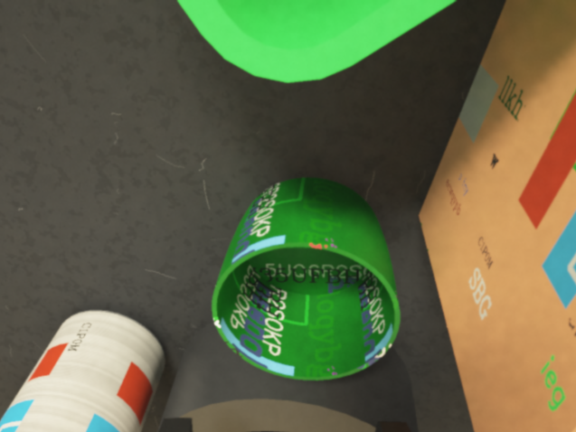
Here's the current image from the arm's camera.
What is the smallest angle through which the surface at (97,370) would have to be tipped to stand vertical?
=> 0 degrees
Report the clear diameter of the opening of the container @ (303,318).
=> 56 mm
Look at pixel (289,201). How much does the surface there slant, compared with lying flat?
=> 87 degrees
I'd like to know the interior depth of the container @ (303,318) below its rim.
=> 40 mm
